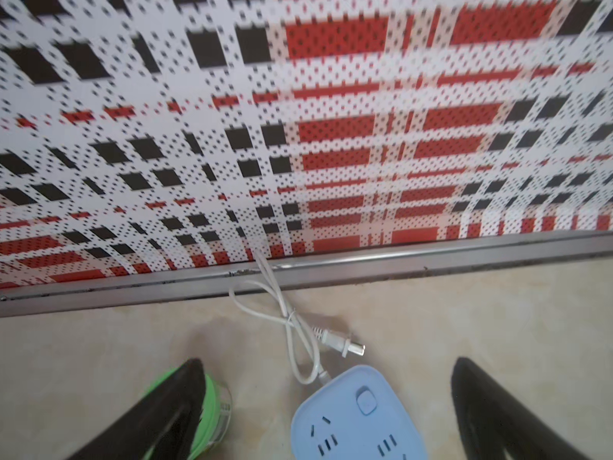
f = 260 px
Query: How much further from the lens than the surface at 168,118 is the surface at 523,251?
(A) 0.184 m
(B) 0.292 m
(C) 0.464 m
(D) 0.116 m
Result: D
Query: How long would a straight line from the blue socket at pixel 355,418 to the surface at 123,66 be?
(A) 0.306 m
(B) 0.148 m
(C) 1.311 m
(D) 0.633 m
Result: A
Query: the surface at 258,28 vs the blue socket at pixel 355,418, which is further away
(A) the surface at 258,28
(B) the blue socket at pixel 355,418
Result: B
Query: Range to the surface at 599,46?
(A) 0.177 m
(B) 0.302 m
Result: A
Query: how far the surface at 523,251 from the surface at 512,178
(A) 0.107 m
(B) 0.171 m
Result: A
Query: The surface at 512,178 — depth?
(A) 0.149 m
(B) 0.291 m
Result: B
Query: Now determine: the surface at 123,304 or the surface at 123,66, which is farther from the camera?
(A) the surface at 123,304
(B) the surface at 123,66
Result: A
